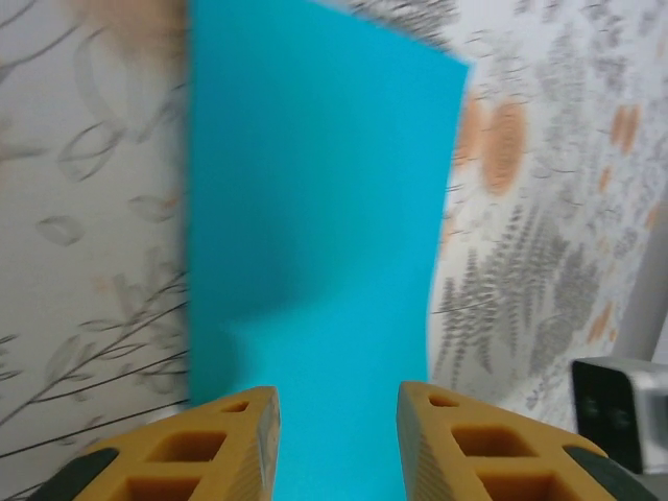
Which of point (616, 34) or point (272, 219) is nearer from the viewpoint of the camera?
point (272, 219)

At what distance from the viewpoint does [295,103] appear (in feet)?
0.31

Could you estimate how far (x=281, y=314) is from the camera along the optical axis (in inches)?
4.27

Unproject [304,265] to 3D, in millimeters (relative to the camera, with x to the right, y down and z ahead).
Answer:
(-7, 4, 110)

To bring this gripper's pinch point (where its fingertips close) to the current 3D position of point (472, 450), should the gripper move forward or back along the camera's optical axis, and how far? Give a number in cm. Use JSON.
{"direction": "back", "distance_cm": 2.1}

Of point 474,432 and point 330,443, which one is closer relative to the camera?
point 474,432

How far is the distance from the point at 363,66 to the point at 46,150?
7.6 centimetres

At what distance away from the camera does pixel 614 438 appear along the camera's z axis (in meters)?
0.17

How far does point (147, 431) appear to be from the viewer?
7.0cm

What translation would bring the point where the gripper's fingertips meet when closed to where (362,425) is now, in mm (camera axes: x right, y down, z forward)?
(10, 29, 56)

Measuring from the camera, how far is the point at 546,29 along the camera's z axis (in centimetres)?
17.7

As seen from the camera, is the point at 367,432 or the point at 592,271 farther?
the point at 592,271

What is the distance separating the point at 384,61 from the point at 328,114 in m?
0.03

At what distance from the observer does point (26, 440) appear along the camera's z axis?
7.5cm

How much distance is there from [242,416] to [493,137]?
0.15 meters

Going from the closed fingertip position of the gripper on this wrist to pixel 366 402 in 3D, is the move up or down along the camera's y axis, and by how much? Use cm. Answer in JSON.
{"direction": "down", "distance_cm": 2.0}

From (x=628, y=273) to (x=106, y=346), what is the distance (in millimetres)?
555

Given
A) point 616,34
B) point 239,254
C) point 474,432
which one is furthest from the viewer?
point 616,34

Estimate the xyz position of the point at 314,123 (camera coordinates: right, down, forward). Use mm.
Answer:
(-4, -31, 100)

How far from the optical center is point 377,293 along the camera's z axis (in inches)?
5.33

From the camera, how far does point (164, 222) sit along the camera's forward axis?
0.271 ft

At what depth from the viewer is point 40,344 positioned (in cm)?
7.3

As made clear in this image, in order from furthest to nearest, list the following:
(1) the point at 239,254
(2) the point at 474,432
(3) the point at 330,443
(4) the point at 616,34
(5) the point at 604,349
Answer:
(5) the point at 604,349 → (4) the point at 616,34 → (3) the point at 330,443 → (1) the point at 239,254 → (2) the point at 474,432

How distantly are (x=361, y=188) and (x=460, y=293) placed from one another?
0.293ft

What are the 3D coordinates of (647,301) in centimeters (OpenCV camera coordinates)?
(44.7, 7.1, 57.1)

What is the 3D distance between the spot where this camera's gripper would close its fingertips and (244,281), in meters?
0.04
